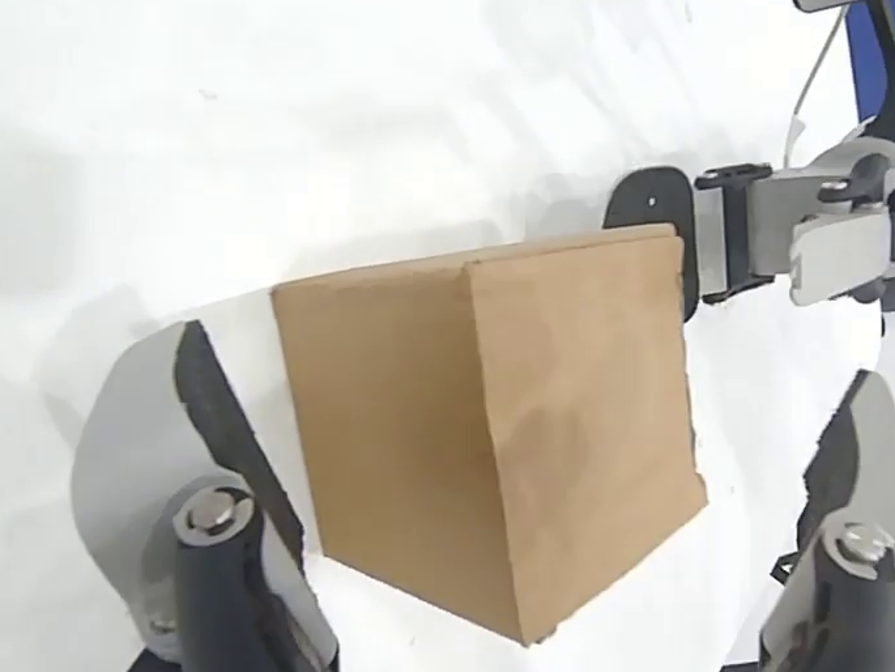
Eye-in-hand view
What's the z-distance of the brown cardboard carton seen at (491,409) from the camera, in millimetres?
121 mm.
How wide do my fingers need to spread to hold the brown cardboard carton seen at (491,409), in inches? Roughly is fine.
Best guess: 4 in.
